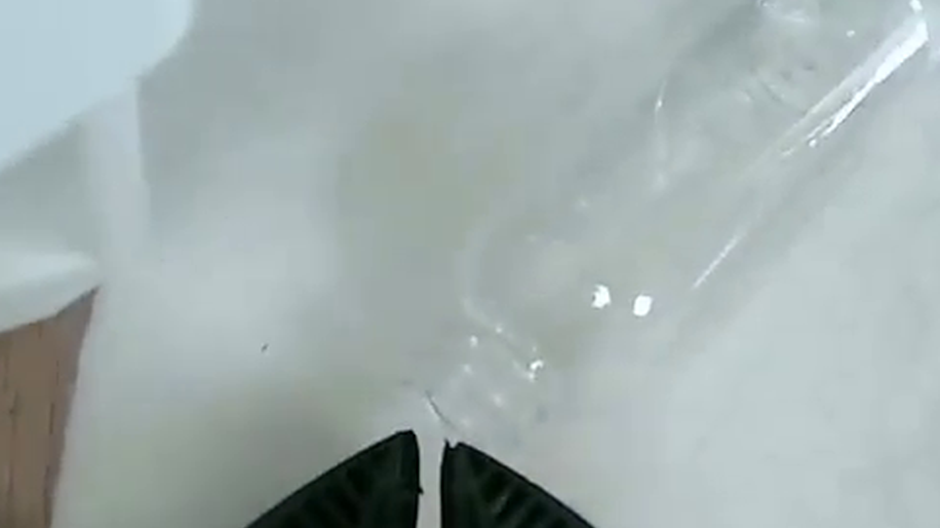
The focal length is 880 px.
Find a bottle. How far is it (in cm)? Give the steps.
Pixel: (603, 265)
Opposite edges: (619, 141), (735, 273)
Apparent size = √((735 - 619)² + (273 - 141)²) = 176 px
Real size ≈ 3.6 cm
Depth = focal length · real size / apparent size = 880 · 3.6 / 176 = 18.0 cm
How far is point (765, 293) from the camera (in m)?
0.18
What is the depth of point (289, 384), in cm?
14.3
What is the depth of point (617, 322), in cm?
16.7
